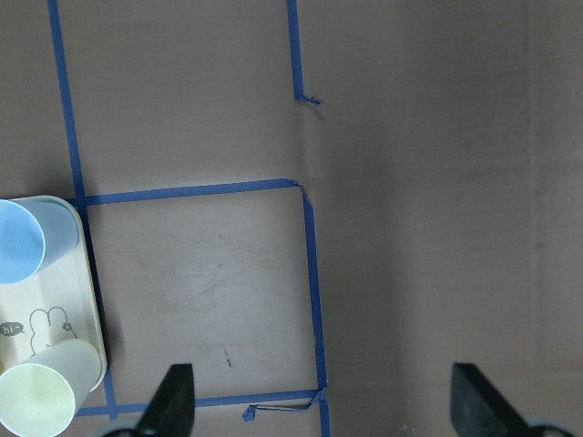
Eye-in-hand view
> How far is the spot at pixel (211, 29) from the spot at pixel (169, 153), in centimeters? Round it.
13 centimeters.
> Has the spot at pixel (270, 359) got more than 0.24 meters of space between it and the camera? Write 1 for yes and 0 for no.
1
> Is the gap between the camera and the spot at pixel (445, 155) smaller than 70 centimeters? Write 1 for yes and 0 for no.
1
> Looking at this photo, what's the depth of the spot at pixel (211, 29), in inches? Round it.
17 inches.
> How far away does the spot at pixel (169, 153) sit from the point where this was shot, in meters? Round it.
0.44 meters.
